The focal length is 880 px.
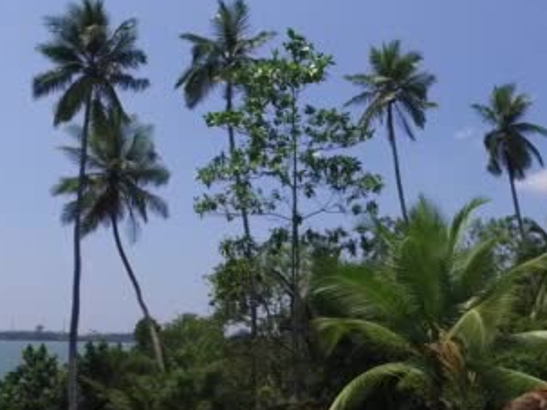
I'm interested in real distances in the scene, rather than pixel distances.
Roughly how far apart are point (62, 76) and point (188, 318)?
29.4 ft

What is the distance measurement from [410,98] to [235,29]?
8.20m

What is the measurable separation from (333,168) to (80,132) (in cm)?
1477

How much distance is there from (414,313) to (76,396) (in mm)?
14348

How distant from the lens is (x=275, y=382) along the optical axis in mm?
21235

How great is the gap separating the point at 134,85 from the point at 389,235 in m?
15.8

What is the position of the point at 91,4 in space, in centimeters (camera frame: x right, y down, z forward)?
(-574, -635, 2859)

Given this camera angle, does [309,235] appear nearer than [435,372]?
No

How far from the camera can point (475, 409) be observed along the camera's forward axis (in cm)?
1183

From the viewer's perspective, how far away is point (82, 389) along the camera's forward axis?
1051 inches

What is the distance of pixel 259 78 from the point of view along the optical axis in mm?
17900

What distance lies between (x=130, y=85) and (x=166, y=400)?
37.1 ft

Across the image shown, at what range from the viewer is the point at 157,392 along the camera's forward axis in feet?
72.9

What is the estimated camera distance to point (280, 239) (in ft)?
59.3

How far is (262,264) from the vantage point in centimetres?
1977

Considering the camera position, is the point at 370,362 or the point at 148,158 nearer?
the point at 370,362

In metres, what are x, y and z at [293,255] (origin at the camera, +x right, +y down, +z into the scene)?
(0.41, 1.02, 17.95)

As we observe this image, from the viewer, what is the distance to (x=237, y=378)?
21867mm

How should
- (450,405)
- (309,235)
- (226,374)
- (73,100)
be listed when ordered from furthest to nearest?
(73,100) → (226,374) → (309,235) → (450,405)

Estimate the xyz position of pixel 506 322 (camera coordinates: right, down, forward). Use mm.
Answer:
(3928, 1989, 14634)

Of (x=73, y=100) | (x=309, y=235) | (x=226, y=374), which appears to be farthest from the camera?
(x=73, y=100)

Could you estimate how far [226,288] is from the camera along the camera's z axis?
19.3 meters
